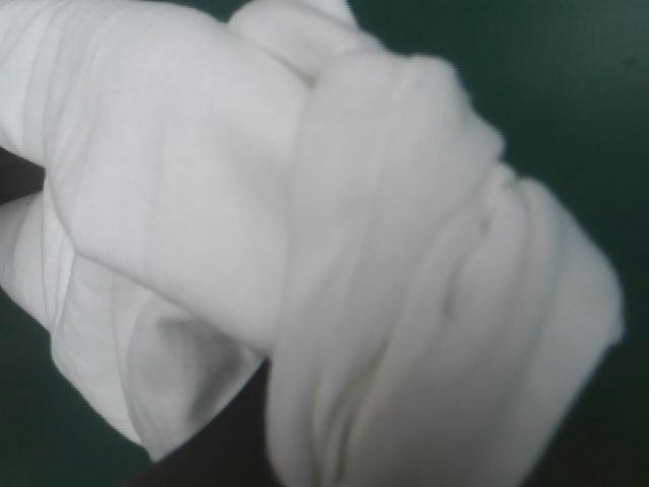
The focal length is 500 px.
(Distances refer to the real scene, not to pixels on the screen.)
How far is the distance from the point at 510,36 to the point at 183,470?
86mm

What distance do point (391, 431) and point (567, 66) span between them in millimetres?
65

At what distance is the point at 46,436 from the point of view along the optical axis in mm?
231

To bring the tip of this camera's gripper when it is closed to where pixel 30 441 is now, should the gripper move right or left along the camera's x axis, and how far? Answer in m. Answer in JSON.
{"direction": "left", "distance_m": 0.141}

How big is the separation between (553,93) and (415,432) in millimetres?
60

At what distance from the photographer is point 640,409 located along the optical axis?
9.0 centimetres

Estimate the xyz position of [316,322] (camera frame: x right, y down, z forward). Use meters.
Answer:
(-0.001, 0.017, 0.082)

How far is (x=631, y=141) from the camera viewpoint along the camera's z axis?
81 millimetres

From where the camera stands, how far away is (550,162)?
0.089 metres

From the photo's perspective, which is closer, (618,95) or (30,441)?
(618,95)

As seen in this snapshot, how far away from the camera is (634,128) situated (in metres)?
0.080

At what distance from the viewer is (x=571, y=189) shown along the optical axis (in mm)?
88

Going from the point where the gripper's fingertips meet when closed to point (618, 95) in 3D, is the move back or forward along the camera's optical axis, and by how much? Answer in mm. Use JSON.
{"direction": "back", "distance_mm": 42}

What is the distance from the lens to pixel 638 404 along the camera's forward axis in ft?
0.294

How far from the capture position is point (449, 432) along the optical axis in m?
0.073

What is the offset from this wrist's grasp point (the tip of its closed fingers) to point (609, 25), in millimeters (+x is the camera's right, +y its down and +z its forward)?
(44, -63, -43)

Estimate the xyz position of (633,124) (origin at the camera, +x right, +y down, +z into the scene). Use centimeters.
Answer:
(4.9, -1.5, 8.0)

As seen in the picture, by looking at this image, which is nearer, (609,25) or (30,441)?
(609,25)

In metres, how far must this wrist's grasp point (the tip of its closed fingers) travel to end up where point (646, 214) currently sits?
0.073

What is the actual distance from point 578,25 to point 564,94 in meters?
0.011

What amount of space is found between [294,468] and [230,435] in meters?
0.012

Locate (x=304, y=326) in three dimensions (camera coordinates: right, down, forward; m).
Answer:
(-0.003, 0.017, 0.082)

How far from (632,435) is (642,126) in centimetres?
5.5

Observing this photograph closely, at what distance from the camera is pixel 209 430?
0.072m
